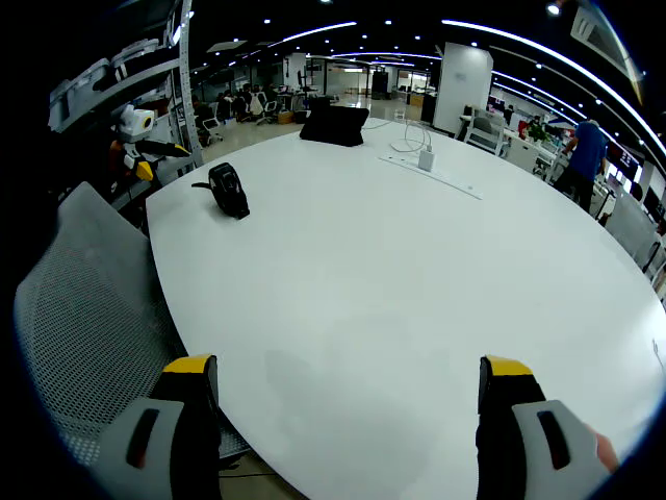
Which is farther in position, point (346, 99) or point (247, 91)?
point (346, 99)

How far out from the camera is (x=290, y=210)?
37.2 cm

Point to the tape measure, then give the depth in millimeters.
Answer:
(227, 188), 325 millimeters

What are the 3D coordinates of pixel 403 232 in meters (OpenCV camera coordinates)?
(0.097, -0.036, 0.334)

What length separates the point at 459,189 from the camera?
46.1cm

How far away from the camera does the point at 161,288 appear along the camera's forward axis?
0.807 feet

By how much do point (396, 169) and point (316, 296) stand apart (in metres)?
0.41

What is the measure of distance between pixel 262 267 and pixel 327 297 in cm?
9.8

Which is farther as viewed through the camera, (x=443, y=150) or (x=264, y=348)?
(x=443, y=150)

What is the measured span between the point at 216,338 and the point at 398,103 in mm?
6520

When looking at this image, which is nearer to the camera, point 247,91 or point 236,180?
point 236,180

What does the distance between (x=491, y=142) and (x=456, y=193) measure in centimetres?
266.8

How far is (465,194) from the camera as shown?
446 millimetres

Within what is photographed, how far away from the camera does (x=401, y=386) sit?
17.6 centimetres

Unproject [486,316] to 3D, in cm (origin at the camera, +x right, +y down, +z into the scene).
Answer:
(18.1, 7.5, 22.6)

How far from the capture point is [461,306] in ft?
0.78

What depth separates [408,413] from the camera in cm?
15.7

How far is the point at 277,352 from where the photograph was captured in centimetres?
20.0
